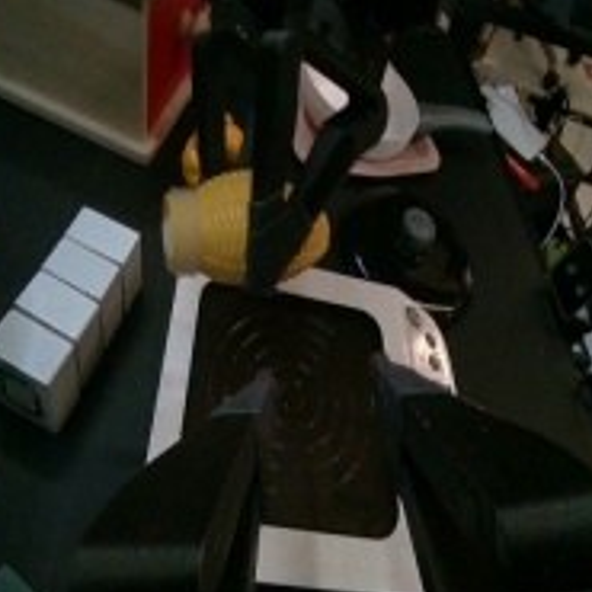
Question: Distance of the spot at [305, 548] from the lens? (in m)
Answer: 0.238 meters

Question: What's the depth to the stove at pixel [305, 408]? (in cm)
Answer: 27.8 centimeters

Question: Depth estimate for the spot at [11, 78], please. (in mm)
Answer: 396 millimeters

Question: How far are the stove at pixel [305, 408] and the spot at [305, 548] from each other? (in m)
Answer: 0.060 meters

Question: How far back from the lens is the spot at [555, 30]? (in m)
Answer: 0.758 meters

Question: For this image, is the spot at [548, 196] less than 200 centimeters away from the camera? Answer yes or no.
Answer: yes

